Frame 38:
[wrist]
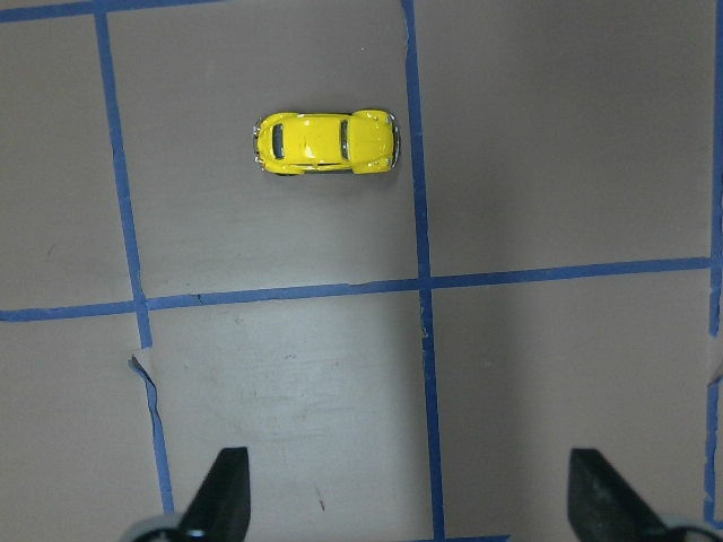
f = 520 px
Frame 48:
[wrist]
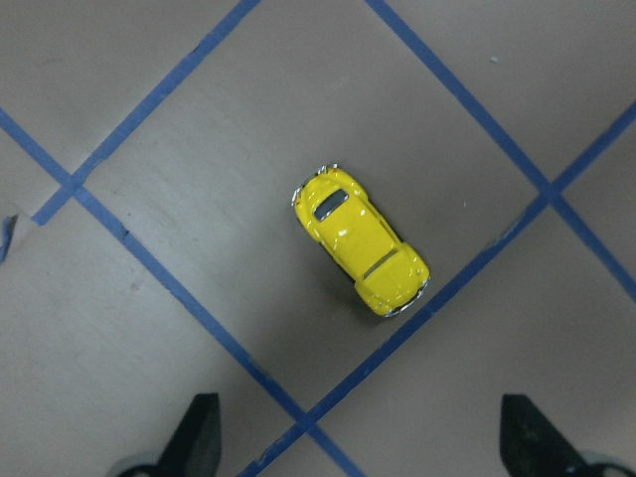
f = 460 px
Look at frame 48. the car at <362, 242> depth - 29.9 cm.
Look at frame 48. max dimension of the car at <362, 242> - 11.2 cm.
